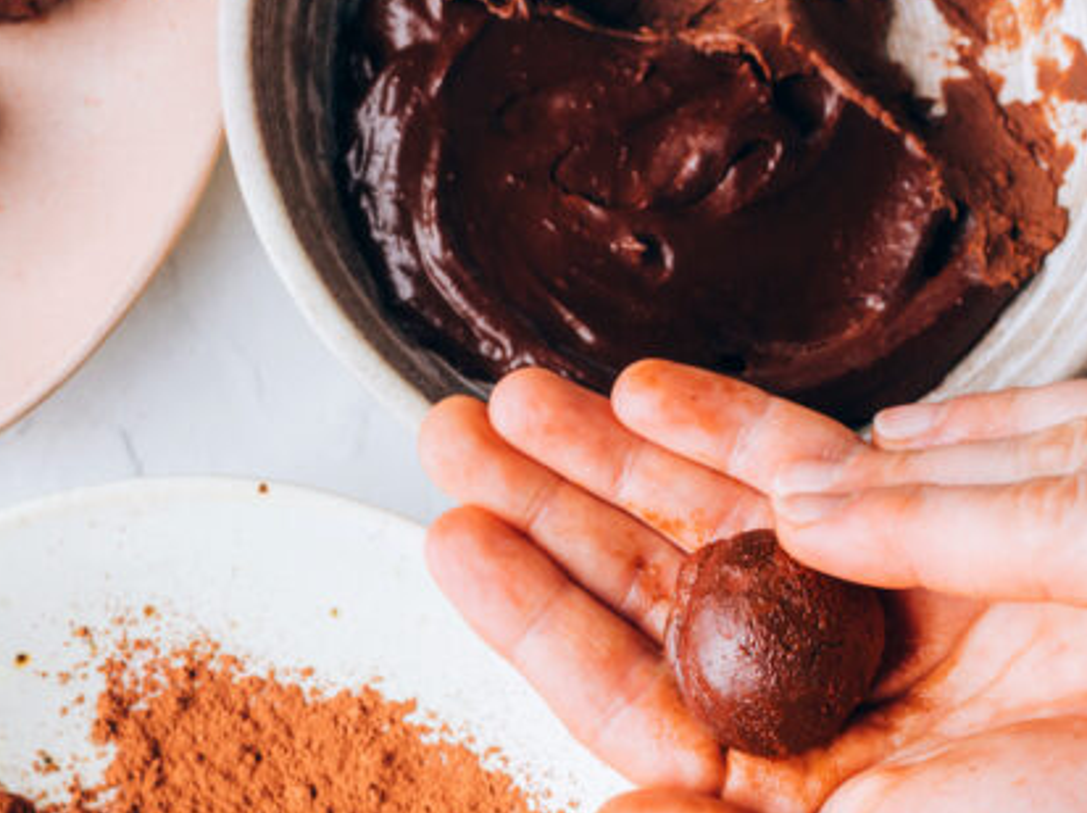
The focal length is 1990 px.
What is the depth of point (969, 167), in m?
0.32
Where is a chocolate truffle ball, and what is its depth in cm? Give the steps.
Pixel: (772, 645)
Edge pixels: (688, 561), (846, 722)
Size in pixels = sqrt((846 - 688)^2 + (722 - 561)^2) = 226 px
Physical size: about 3.3 cm
Distance = focal length * physical size / size in pixels = 1990 * 3.3 / 226 = 29.1 cm
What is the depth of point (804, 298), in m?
0.32
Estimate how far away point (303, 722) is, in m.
0.35
